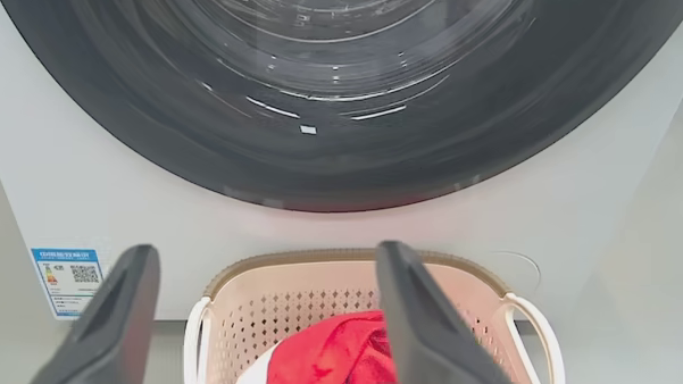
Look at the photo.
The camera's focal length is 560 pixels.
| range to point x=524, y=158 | 47.3 centimetres |
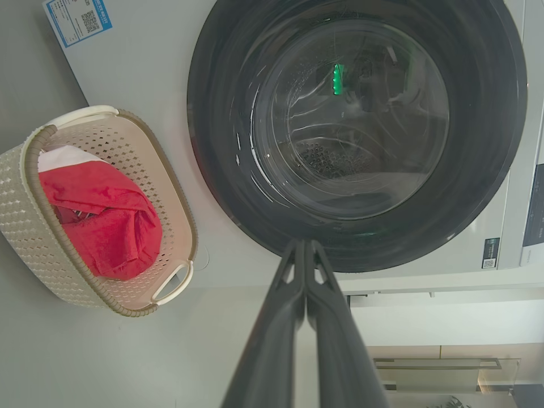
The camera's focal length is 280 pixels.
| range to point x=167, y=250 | 53.6 centimetres |
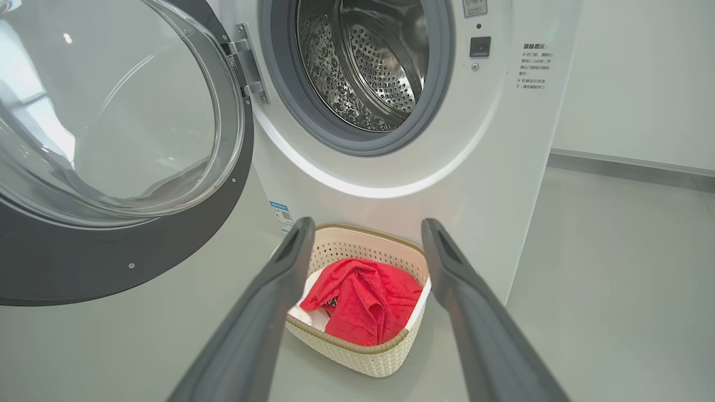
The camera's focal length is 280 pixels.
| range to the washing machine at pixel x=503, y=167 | 37.6 centimetres |
